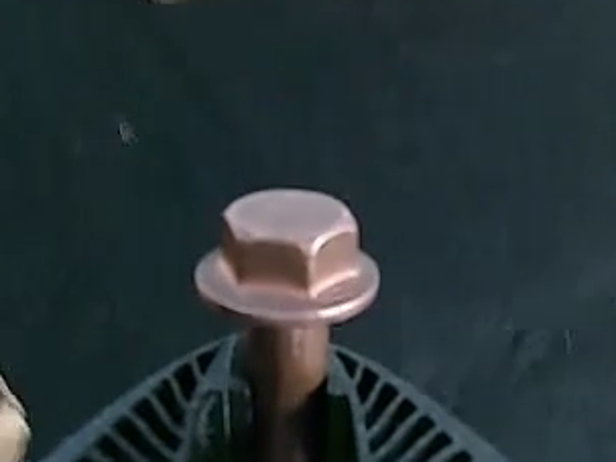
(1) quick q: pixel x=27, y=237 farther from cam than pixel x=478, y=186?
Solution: No.
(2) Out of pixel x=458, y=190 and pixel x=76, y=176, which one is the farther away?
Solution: Pixel x=458, y=190.
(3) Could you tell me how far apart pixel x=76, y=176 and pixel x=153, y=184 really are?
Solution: 25 millimetres.
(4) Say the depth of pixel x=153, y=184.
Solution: 321 millimetres.
